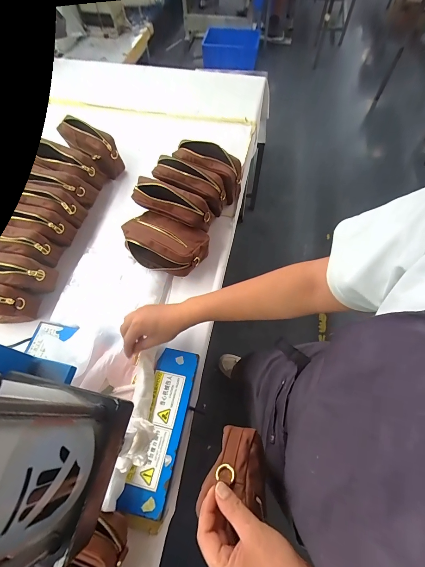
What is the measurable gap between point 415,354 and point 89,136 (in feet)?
2.649

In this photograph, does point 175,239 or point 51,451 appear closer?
point 51,451

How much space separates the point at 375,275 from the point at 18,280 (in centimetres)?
61.6

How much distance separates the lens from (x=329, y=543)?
239 mm

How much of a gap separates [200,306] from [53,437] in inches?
13.02

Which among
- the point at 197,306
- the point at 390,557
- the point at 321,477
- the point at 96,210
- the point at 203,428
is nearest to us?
the point at 390,557

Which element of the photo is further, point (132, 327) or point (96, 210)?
point (96, 210)

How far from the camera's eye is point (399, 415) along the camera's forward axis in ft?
0.660

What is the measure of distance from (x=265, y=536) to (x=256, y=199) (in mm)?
1675

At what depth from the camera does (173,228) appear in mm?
608

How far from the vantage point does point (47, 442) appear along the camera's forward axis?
0.361ft

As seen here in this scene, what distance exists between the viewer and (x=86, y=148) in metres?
0.716

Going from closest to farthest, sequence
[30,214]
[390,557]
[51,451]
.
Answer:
[51,451], [390,557], [30,214]

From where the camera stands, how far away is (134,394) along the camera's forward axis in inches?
19.33

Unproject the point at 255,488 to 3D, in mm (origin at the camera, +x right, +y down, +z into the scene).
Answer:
(55, 260, 341)

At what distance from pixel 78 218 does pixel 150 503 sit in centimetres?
62.9

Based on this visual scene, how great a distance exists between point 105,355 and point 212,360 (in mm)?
850

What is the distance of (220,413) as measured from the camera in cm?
121.8

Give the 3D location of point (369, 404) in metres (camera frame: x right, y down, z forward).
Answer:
(0.130, 0.100, 0.224)

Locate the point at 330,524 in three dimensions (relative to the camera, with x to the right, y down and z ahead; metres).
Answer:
(0.106, 0.216, 0.242)

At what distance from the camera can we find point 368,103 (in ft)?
6.627

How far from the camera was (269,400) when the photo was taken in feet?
1.801

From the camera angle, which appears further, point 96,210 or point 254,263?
point 254,263
